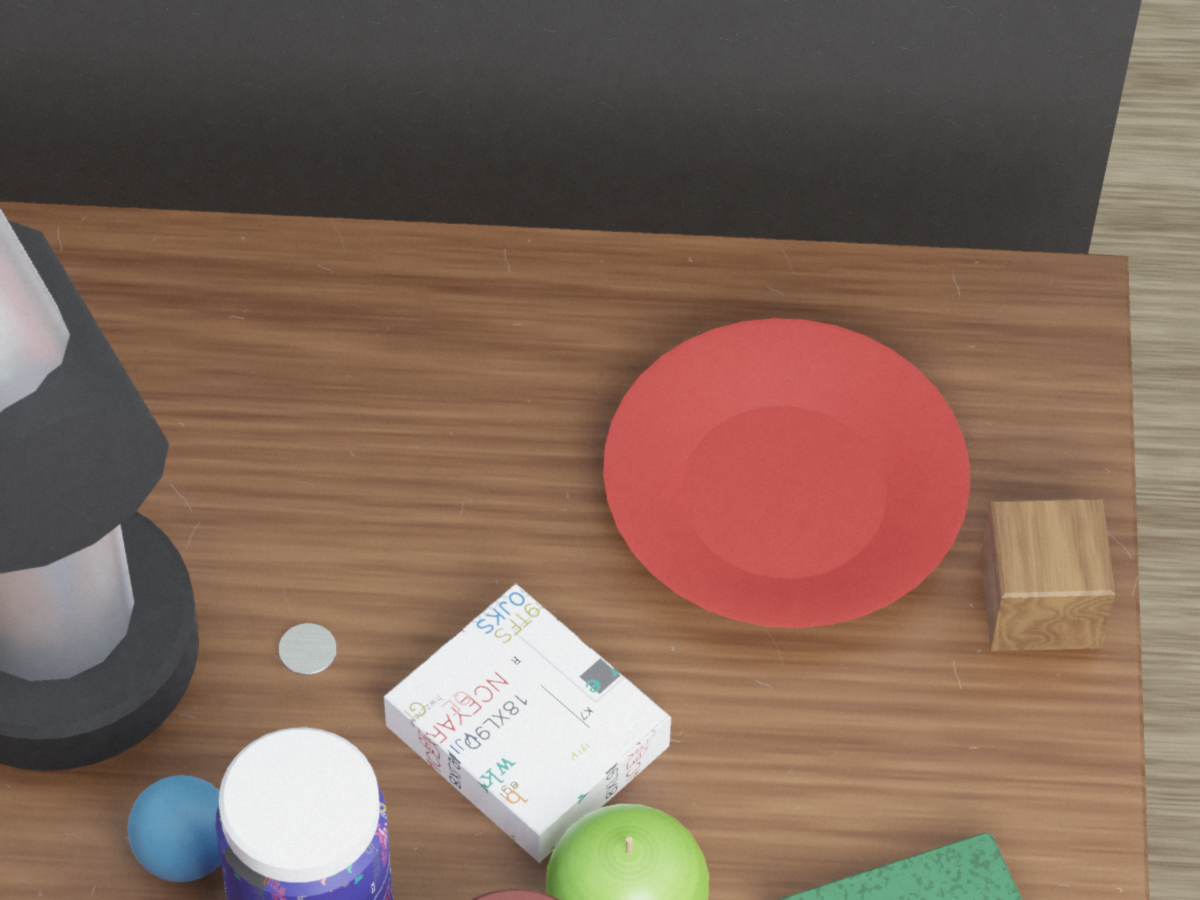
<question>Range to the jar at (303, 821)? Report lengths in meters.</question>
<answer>1.39 metres</answer>
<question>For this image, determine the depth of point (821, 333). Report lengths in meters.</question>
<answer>1.64 metres</answer>
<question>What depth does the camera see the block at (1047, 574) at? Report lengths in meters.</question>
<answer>1.55 metres</answer>
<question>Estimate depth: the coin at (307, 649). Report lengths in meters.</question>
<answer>1.57 metres</answer>
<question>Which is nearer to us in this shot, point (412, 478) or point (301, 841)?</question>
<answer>point (301, 841)</answer>
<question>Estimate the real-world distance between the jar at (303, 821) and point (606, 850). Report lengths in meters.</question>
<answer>0.13 metres</answer>
